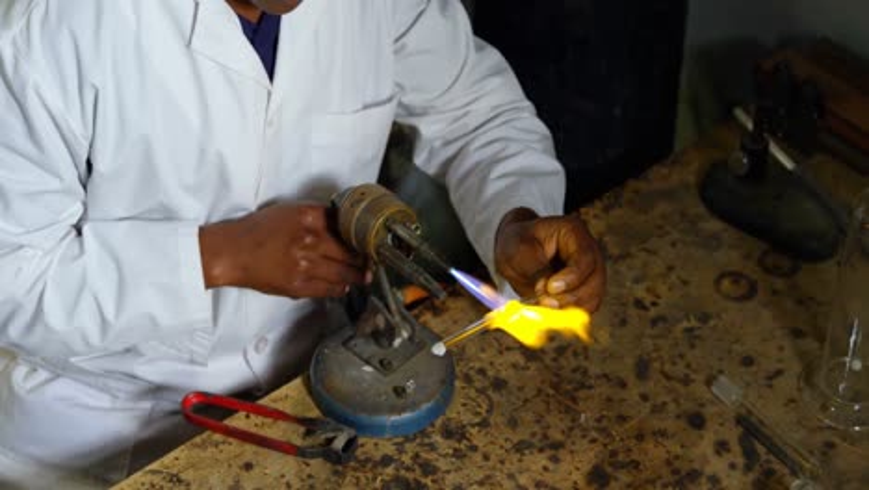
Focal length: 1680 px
Question: By what amount is the surface at [621, 125] deeper than the red handled tongs near [314, 429]? No need to be exact.
Answer: About 0.5 meters.

Question: The surface at [760, 368] is how far from the camera? No need to be exact.
Answer: About 1.6 meters.

Question: Distance of the surface at [702, 0] from camera < 1 meter?
Answer: No.

Question: What's the camera's distance to the surface at [628, 372]? No need to be exact.
Answer: About 1.6 meters.

Question: How much is the distance from the surface at [702, 0] to the red handled tongs near [314, 429]? No need to be exact.
Answer: About 0.9 meters.

